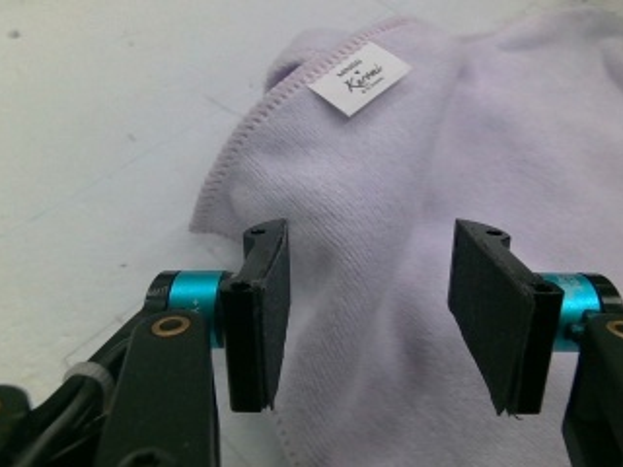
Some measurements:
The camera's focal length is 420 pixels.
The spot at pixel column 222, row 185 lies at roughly 13 cm from the camera.
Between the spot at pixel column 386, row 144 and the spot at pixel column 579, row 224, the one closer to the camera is the spot at pixel column 386, row 144.
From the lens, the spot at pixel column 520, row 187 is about 19 cm away.
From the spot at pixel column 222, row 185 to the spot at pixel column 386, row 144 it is 5 cm.
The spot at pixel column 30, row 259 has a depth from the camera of 16 cm.
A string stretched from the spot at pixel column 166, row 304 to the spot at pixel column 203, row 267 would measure 8 cm.
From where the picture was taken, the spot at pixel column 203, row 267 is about 16 cm away.
